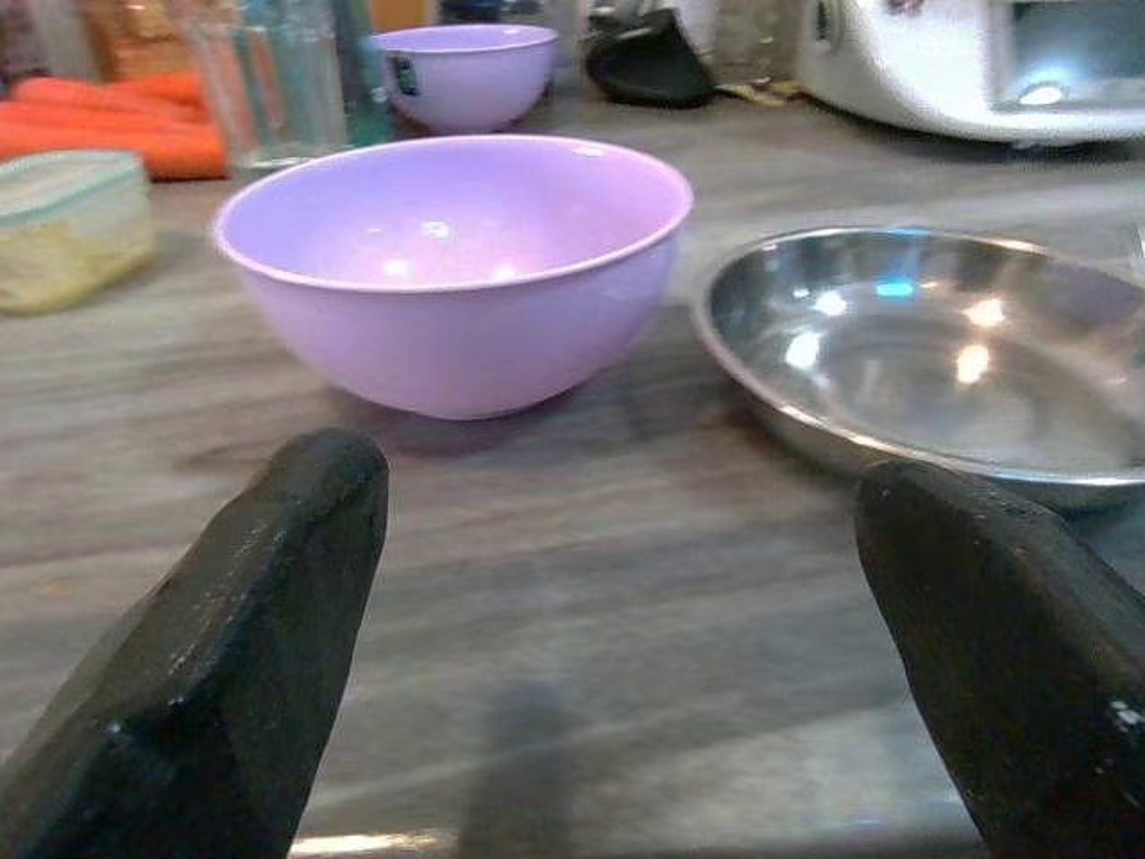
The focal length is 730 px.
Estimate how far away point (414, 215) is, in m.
0.266
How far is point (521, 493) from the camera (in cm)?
19.2
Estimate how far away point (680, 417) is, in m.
0.217
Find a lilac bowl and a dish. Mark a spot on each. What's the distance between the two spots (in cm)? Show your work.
Lilac bowl: at (458, 267), depth ~ 27.0 cm
Dish: at (929, 351), depth ~ 23.2 cm
Gap in the image plane ~ 16.0 cm
Depth gap = 27.0 - 23.2 = 3.8 cm
Distance = sqrt(gap in the image plane**2 + depth gap**2) = sqrt(16.0**2 + 3.8**2) = 16.4 cm
